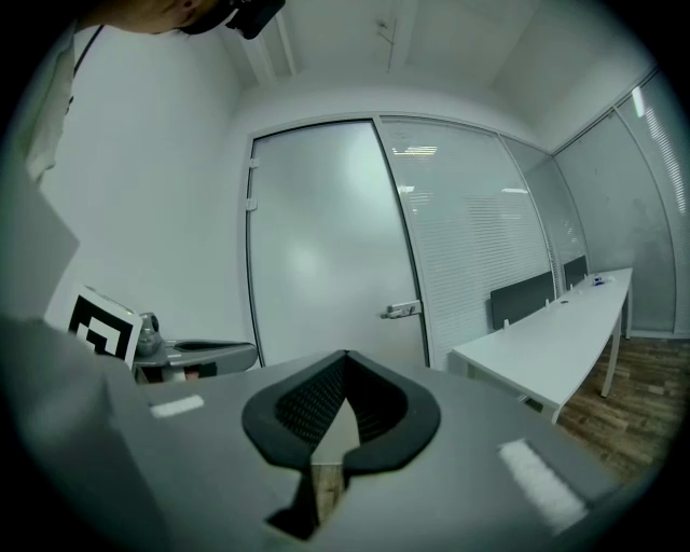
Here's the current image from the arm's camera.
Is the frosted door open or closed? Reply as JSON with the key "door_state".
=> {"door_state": "closed"}
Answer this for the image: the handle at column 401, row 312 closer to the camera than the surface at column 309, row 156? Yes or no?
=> yes
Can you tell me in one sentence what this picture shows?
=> It is a fisheye view of a white office-like room with a frosted door, glass partitions and a long white table, with grey and black gripper hardware in the foreground.
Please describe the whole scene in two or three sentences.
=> The wide-angle view shows a bright room with white walls, a frosted door in the middle and glass panels with blinds beside it. A long white desk with dark divider panels stands on a wood-look floor to the right. Grey hardware with a black-rimmed opening fills the foreground, a black-and-white square marker is at the left, and part of a person is visible at the upper left.
